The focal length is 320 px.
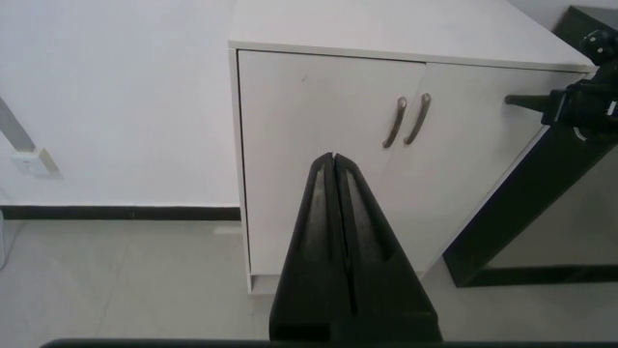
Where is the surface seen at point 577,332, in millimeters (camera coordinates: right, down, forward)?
(803, 460, 939)

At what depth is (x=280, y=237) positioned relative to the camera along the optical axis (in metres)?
0.649

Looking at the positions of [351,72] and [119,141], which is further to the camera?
[119,141]

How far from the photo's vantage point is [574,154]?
60.6cm

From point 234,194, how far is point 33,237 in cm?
59.7

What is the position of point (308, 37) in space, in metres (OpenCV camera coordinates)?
(0.001, -0.160, 0.364)

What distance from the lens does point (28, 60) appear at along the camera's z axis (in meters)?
0.621

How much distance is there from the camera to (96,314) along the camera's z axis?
0.812 meters

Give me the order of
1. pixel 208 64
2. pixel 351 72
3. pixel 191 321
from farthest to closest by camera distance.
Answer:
pixel 191 321 → pixel 208 64 → pixel 351 72

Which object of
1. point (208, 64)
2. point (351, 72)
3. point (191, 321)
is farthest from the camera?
point (191, 321)

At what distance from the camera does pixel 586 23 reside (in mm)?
592

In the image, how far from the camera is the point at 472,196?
614 mm

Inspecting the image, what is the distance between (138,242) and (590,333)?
1.369m

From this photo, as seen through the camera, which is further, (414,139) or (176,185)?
(176,185)

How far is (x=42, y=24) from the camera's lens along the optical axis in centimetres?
57.8

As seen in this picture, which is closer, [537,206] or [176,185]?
[537,206]

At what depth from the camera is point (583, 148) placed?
58.4 cm

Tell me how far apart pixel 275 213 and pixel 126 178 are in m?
0.528

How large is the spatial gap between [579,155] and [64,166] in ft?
3.819

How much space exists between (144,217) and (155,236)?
0.073 meters

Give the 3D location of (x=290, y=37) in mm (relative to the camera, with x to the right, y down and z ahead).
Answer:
(-20, -158, 360)

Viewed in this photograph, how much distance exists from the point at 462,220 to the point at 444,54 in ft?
1.338

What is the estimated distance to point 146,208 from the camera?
3.123 ft
